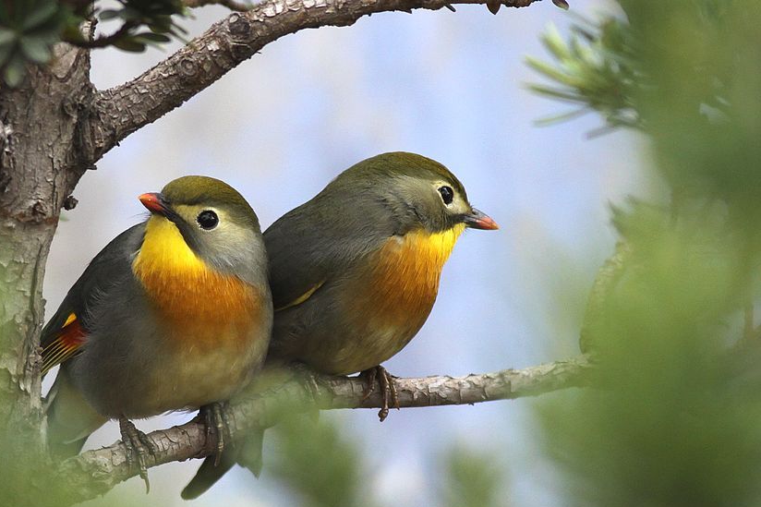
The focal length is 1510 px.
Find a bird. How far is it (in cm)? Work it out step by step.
Location: (358, 274)
Opposite edges: (188, 499), (432, 161)
Size in pixels = sqrt((432 - 188)**2 + (499 - 161)**2) = 417 px
Real size ~ 14.5 cm
Distance = focal length * real size / size in pixels = 1510 * 14.5 / 417 = 52.5 cm
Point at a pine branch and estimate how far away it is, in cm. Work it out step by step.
Location: (312, 396)
Opposite edges: (59, 472), (585, 358)
Size in pixels = sqrt((585 - 59)**2 + (472 - 358)**2) = 538 px
Real size ~ 17.2 cm
Distance = focal length * real size / size in pixels = 1510 * 17.2 / 538 = 48.3 cm
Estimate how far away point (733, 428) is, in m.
0.251
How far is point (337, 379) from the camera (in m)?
0.530
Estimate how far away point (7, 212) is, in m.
0.370
